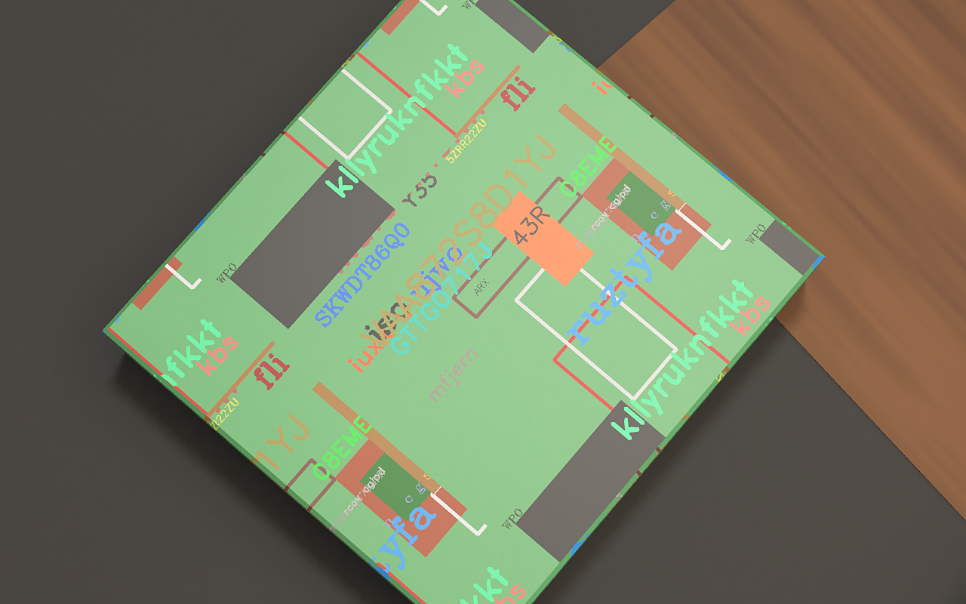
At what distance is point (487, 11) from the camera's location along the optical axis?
37.4cm

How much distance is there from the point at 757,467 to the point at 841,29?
0.279 feet

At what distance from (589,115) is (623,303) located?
0.034 metres

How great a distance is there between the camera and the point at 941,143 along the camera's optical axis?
39.5 cm

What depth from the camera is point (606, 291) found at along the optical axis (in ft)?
1.198

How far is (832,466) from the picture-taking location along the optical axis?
384mm

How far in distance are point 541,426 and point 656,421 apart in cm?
2.0

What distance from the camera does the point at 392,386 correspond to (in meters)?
0.362

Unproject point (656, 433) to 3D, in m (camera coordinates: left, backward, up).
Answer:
(-0.030, -0.361, -0.023)

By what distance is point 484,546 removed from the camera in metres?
0.357

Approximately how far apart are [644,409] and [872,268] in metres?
0.059

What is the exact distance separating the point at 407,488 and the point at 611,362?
4.1 cm

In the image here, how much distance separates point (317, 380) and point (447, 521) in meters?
0.033

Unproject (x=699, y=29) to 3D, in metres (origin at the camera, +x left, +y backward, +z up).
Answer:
(-0.041, -0.399, 0.052)

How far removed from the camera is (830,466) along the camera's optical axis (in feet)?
1.261

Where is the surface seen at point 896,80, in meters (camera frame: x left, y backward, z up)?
(-0.078, -0.397, 0.042)

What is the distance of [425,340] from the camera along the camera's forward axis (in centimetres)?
36.4

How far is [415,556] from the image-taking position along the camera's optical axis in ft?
1.171
